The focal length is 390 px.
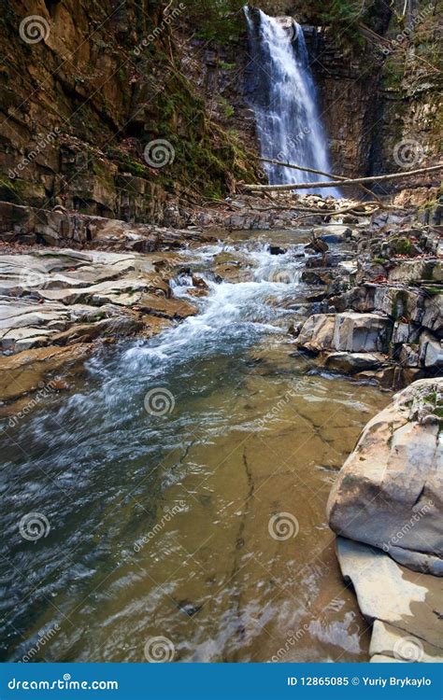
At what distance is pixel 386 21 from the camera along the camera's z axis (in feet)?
88.2

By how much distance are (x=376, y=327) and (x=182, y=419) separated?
299 cm

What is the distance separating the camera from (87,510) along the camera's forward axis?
3090mm

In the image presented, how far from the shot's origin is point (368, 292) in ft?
19.6

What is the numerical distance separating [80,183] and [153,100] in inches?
217

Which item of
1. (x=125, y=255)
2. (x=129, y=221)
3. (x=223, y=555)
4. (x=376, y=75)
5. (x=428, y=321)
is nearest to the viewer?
(x=223, y=555)

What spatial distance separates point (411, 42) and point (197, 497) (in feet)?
103

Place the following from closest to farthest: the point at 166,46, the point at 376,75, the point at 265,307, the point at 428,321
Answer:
the point at 428,321 < the point at 265,307 < the point at 166,46 < the point at 376,75

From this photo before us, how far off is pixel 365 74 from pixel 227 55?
984cm

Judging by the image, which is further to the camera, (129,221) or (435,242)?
(129,221)

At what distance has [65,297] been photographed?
23.1 feet

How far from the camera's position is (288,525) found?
2865 mm

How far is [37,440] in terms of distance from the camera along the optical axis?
4.05 m

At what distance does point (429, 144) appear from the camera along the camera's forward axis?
2362 centimetres

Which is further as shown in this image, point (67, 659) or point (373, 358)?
point (373, 358)

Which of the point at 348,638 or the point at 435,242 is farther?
the point at 435,242

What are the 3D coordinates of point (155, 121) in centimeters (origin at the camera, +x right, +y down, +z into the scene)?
(-240, -831, 1427)

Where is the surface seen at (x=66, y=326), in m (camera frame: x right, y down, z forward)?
(-2.48, -0.38, 6.30)

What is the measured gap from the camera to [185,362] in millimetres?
5988

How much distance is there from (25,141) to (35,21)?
3371 mm

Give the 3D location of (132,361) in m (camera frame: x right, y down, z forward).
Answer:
(-1.35, 0.18, 5.95)

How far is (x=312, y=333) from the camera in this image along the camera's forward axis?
6086 mm

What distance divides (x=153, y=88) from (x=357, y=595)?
645 inches
